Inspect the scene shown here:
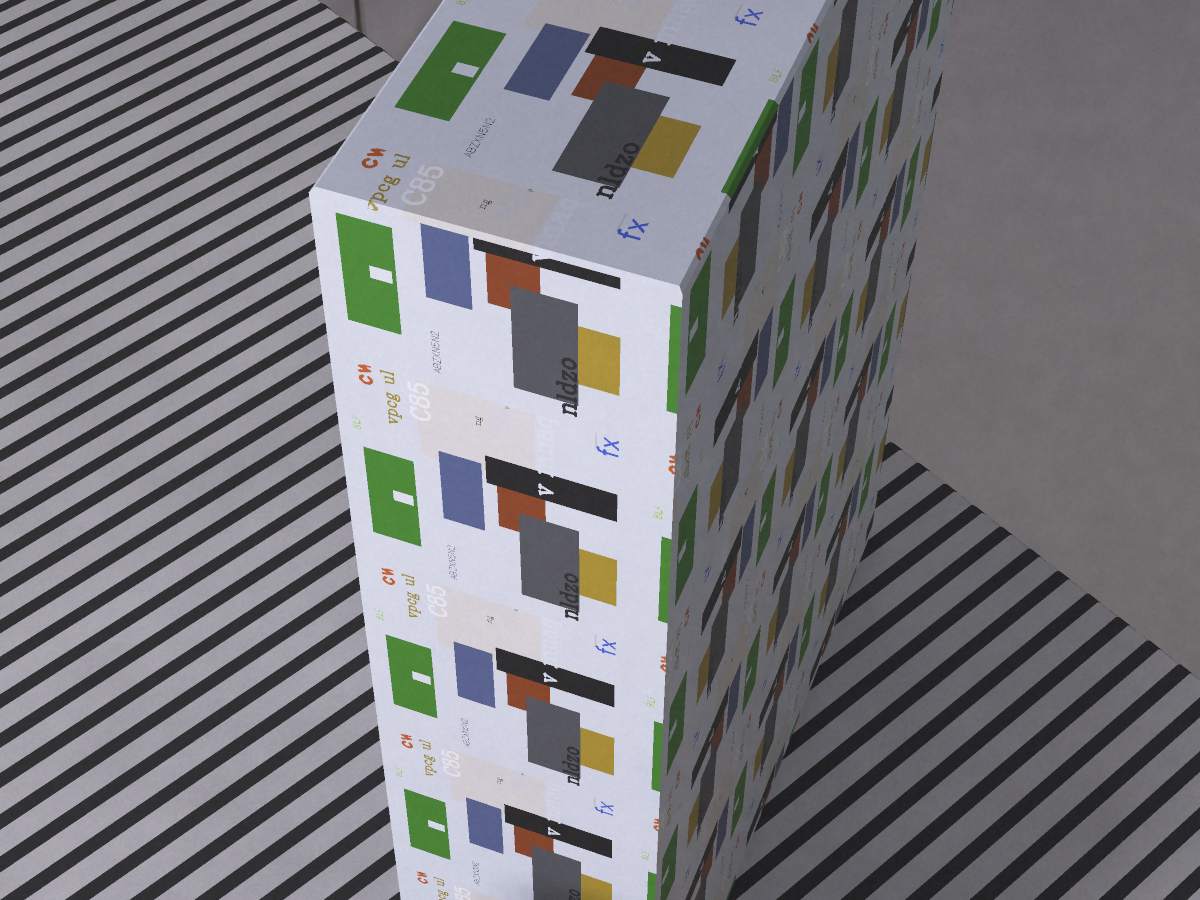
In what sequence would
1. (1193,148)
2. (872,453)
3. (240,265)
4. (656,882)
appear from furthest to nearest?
(1193,148) → (240,265) → (872,453) → (656,882)

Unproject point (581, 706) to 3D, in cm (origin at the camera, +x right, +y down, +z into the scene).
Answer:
(-0.3, 4.8, 40.7)

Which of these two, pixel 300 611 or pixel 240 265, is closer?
pixel 300 611

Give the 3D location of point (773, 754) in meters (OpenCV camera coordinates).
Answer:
(0.045, 0.079, 0.569)

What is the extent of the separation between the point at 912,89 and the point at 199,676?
26.5cm

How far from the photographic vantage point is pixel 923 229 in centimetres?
170.4

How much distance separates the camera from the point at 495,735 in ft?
1.397

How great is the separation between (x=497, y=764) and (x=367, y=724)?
6.74 inches

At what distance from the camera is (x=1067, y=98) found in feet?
5.930

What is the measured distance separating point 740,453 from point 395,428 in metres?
0.068

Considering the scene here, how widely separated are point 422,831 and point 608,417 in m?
0.154

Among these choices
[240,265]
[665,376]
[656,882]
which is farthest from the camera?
[240,265]

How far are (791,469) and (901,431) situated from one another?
1118mm

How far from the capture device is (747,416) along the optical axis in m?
0.395

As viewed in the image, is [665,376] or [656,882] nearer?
[665,376]

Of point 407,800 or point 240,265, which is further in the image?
point 240,265

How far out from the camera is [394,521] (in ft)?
1.265

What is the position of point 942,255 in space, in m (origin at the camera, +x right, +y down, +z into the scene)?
(0.264, -0.150, 1.685)

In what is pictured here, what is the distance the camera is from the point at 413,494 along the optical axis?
14.87 inches

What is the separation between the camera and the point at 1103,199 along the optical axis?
1.727m

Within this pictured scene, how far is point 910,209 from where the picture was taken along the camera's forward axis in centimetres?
52.6

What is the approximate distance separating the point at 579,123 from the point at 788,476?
0.140 meters

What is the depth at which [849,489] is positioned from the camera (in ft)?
1.855
